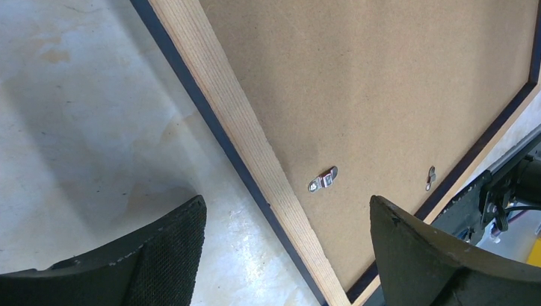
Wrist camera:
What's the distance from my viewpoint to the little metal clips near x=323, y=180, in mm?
193 mm
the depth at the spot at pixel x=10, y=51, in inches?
3.9 in
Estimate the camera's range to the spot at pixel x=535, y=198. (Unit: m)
0.393 m
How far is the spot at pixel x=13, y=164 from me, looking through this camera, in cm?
10.8 cm
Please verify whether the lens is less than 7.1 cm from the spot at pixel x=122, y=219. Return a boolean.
false
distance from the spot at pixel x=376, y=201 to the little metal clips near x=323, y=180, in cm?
5.9 cm
